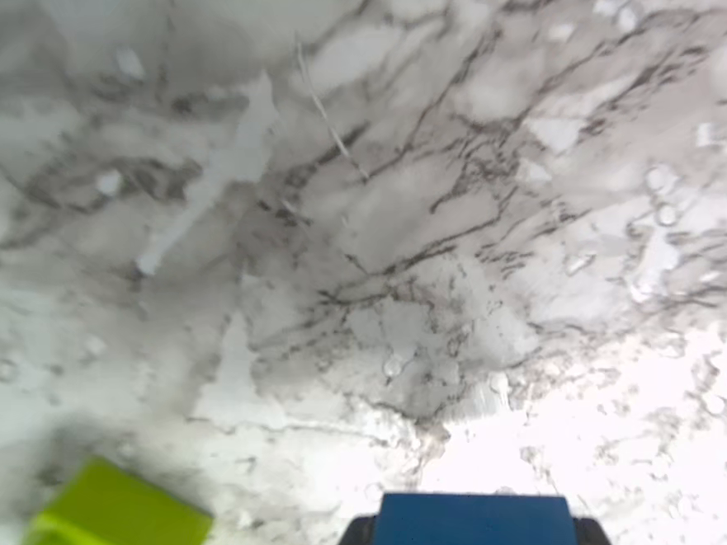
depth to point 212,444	5.3 in
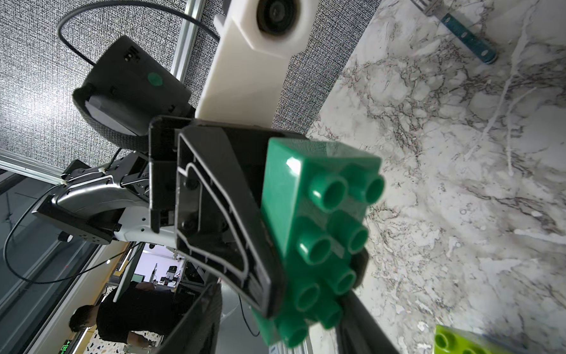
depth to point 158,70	6.5 in
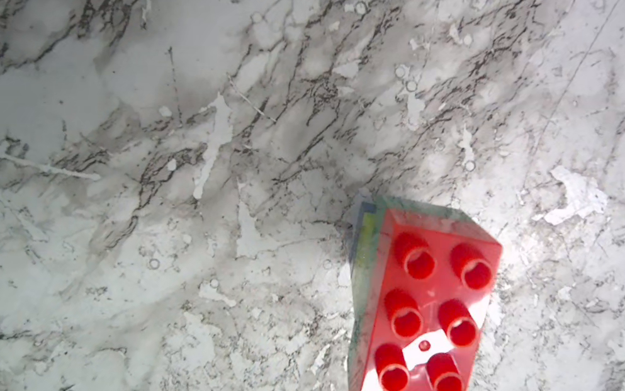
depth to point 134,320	8.7 in
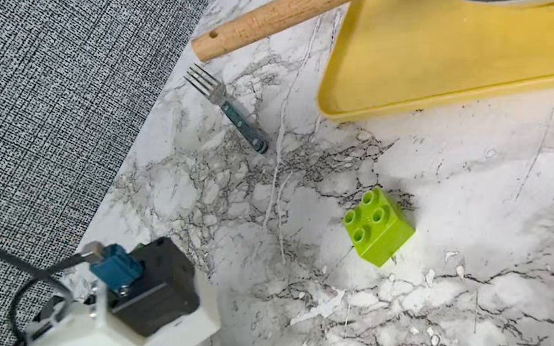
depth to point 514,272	7.8 in
